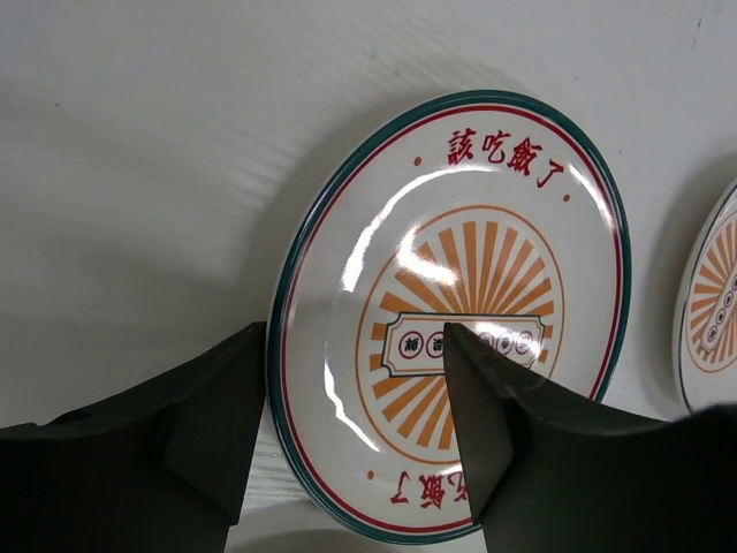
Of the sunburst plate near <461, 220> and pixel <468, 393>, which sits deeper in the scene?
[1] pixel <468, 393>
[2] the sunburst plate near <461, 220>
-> [2]
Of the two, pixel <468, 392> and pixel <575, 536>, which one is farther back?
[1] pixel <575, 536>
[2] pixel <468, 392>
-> [2]
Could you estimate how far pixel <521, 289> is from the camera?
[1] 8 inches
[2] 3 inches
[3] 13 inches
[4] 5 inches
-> [1]
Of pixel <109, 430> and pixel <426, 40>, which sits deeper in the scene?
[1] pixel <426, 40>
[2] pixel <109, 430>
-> [1]
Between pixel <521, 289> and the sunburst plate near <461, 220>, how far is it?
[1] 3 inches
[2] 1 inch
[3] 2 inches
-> [3]
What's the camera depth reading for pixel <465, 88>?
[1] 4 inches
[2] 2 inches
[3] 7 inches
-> [3]
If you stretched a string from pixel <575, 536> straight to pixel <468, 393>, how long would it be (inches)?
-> 2 inches.
